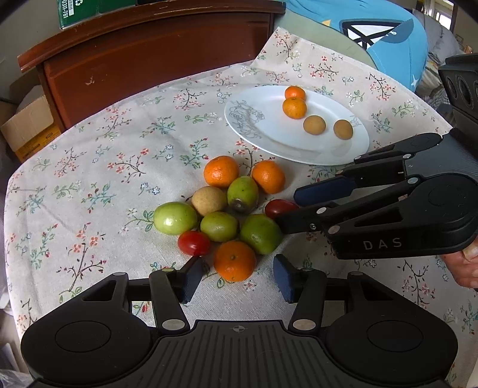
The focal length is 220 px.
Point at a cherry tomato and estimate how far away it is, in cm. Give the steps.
Pixel: (194, 243)
Opposite edges: (178, 238), (211, 249)
Size in pixels = √((211 − 178)² + (249 − 238)²) = 35 px
Real size ≈ 2.6 cm
Distance = focal length × real size / size in pixels = 220 × 2.6 / 35 = 16.3 cm
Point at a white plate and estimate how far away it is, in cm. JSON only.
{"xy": [269, 143], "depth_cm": 24.2}
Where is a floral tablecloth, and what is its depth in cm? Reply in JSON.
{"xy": [89, 179], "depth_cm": 21.7}
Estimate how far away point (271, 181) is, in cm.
19.5
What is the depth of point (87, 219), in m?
0.186
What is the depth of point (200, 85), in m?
0.353
